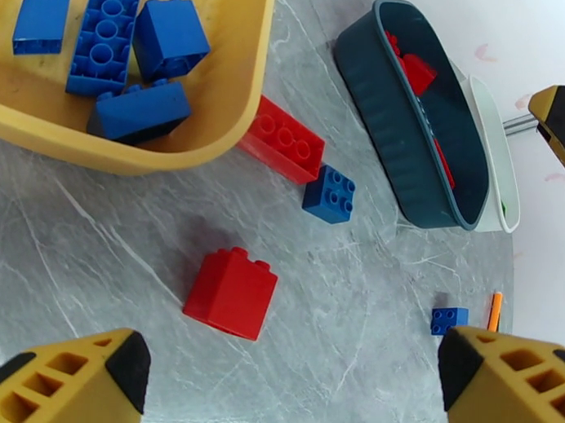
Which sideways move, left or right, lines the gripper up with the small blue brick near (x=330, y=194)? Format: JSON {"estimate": "right"}
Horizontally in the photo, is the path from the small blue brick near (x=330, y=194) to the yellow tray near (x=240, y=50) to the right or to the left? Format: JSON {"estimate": "left"}
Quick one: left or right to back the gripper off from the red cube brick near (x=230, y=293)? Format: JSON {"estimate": "right"}
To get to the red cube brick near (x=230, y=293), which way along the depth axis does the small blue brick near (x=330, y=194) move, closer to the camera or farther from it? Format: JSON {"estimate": "closer"}
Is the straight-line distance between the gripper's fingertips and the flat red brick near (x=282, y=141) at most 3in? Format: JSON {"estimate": false}
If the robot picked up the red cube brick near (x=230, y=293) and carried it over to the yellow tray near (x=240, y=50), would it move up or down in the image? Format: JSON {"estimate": "up"}
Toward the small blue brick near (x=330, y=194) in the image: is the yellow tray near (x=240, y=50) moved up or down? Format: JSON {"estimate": "down"}
